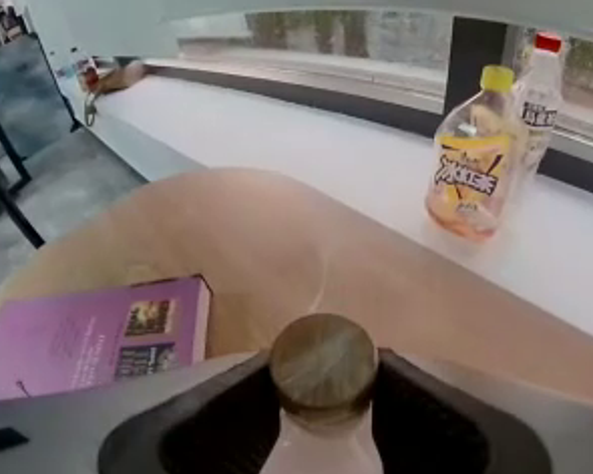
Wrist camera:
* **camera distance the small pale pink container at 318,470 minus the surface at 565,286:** -10.4 cm
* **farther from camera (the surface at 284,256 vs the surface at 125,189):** the surface at 125,189
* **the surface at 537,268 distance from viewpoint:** 30.5 cm
